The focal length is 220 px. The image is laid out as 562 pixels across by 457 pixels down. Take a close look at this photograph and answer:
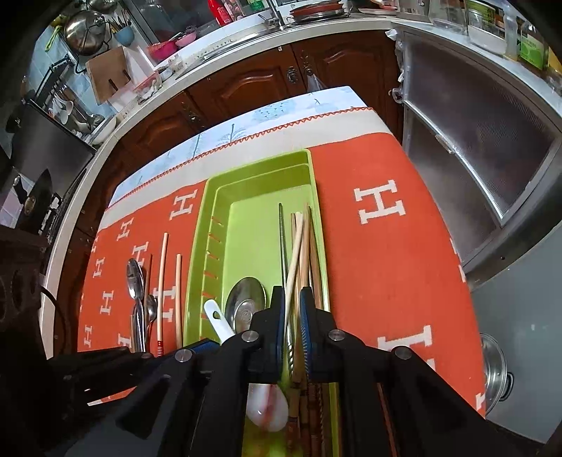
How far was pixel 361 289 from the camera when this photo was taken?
0.558 feet

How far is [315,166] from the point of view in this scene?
9.69 inches

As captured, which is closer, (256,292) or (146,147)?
(256,292)

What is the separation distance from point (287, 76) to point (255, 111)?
330 mm

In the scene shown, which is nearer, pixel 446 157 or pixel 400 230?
pixel 400 230

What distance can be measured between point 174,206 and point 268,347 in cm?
29.6

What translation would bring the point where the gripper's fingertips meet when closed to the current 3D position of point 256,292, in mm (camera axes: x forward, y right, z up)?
(53, -30, -8)

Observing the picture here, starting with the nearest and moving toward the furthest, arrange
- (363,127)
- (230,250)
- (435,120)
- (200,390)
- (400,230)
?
(200,390) < (400,230) < (230,250) < (363,127) < (435,120)

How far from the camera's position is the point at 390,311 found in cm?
15.4

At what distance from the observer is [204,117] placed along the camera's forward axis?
617mm

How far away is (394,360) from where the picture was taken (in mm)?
63

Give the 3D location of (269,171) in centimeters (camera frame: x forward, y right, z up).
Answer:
(21.9, -2.3, 7.4)

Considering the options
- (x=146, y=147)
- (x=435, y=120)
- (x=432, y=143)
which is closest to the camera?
(x=435, y=120)

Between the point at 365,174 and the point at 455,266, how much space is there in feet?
0.444

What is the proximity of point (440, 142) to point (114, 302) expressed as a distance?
839mm

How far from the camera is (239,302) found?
0.602 ft

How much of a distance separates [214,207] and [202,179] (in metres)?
0.112

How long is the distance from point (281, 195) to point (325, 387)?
0.639 ft

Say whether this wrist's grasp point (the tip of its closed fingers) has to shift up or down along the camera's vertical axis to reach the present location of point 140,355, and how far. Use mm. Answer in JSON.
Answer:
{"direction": "down", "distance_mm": 36}

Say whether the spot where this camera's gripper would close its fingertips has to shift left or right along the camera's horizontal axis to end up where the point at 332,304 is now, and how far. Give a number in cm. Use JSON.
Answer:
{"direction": "right", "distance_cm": 3.4}

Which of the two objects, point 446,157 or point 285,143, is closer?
point 285,143

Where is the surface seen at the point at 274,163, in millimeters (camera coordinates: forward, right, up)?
(211, -17, 80)

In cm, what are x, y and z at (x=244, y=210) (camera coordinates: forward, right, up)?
(24.4, -5.3, 3.7)

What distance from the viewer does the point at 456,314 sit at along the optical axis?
132mm

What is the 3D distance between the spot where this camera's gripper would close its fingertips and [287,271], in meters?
0.067

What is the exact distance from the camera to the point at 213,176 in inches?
8.73

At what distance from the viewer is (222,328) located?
5.81 inches
